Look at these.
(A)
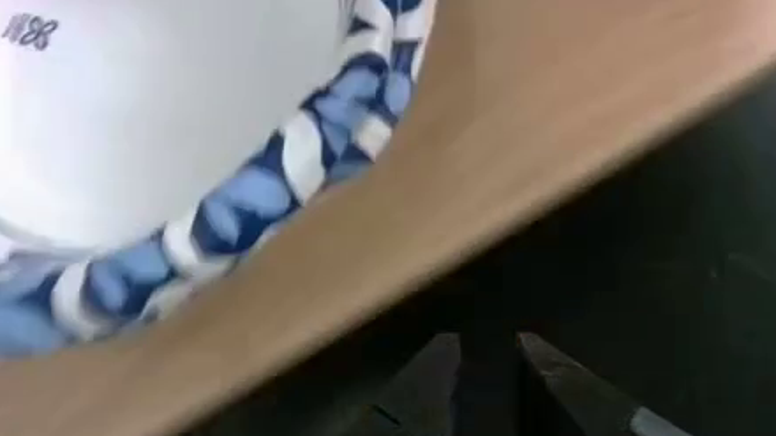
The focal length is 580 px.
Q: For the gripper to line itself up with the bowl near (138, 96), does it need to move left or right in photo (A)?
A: left
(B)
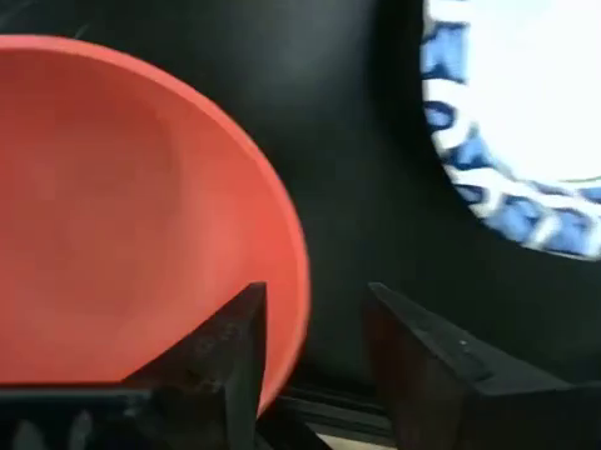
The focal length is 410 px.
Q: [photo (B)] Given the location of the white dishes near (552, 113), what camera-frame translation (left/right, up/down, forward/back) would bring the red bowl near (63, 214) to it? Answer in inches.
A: 9.2 right, 2.0 up and 0.6 forward
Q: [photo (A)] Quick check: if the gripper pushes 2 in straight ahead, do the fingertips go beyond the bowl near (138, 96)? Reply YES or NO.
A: NO
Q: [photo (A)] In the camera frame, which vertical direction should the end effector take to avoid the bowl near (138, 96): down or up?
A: down
